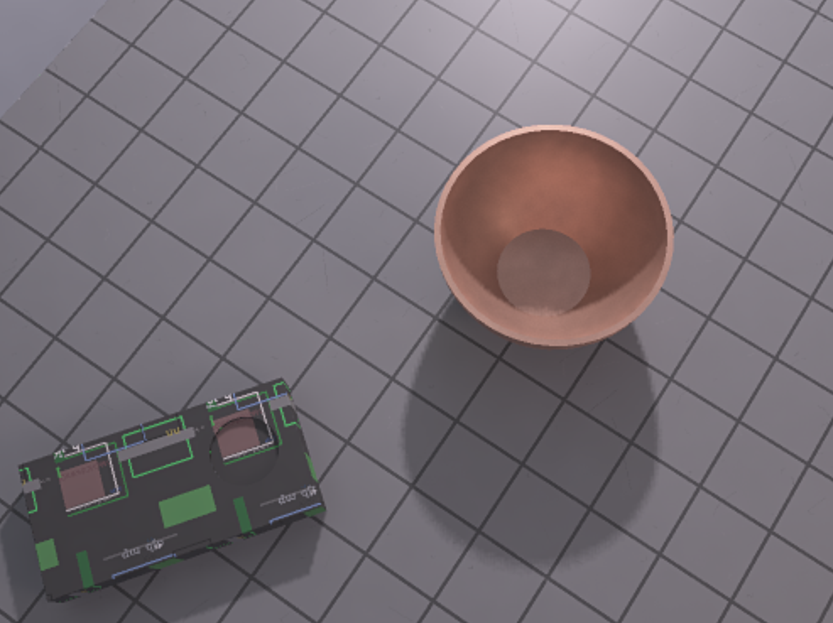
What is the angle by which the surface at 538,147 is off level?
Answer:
75°.
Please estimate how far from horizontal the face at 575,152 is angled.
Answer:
73°.
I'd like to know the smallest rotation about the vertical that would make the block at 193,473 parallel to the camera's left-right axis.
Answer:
19°.
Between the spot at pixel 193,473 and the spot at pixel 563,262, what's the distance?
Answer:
26.3 cm.
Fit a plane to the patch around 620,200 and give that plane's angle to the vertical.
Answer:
27°.
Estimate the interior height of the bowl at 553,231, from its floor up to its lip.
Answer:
6.6 cm.
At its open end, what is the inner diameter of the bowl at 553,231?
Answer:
13.1 cm.
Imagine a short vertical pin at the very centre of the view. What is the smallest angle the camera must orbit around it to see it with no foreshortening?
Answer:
71°.
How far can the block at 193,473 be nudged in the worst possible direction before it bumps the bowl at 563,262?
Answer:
11.6 cm.
